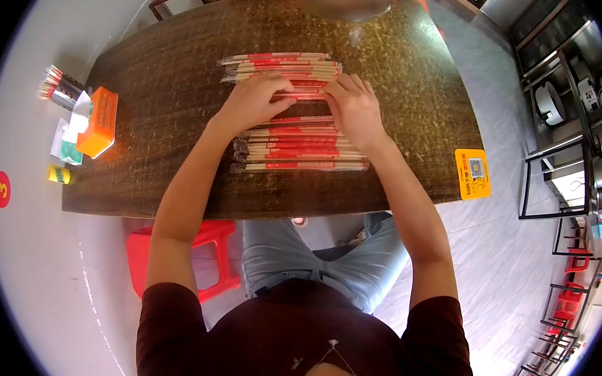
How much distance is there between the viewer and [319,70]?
0.343 metres

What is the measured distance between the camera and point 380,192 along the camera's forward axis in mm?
324

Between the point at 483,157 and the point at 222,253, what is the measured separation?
1.001 m

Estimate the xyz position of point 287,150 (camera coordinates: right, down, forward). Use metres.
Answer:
(-0.022, -0.058, 0.328)

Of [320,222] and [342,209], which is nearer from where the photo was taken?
[342,209]

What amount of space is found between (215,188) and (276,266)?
278 millimetres

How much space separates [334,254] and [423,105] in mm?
444

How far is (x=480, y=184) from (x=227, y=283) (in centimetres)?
98.3

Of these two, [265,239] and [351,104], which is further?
[265,239]

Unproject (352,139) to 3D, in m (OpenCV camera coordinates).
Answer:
(0.074, -0.070, 0.296)

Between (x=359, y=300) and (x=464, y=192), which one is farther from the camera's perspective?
(x=359, y=300)

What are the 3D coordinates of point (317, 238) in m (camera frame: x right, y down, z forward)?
(0.074, 0.237, 0.969)

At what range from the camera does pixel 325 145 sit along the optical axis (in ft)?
1.074

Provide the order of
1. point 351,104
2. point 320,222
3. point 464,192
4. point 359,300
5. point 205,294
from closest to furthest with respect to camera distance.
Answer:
point 351,104 < point 464,192 < point 359,300 < point 205,294 < point 320,222

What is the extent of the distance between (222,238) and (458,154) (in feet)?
2.992

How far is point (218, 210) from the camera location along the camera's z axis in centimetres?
32.7

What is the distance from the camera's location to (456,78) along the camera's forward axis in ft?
1.130

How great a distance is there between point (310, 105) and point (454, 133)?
28.9 cm

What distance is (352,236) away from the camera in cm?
101.8

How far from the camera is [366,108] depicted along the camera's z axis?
0.266 meters

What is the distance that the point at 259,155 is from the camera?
32.9 cm

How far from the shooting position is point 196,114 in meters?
0.347

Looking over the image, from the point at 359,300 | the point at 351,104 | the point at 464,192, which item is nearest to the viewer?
the point at 351,104
